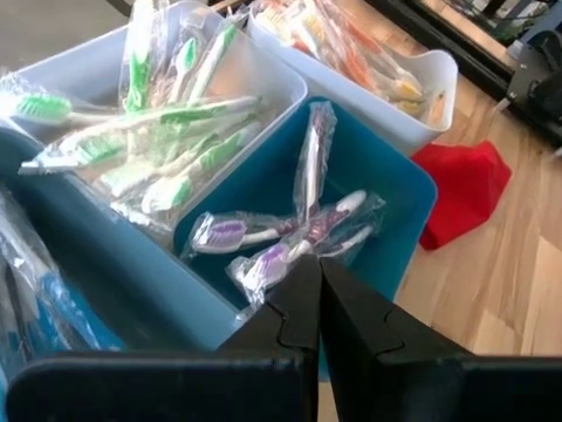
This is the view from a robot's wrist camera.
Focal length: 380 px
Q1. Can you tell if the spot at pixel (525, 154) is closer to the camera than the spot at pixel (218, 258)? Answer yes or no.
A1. No

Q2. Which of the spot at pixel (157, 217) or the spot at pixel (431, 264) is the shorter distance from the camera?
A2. That's the spot at pixel (157, 217).

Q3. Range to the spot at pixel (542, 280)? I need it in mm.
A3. Close to 393 mm.

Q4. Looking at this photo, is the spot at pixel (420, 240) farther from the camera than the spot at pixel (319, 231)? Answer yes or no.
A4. Yes

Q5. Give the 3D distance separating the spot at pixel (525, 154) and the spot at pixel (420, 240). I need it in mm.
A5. Around 269 mm, point to point.

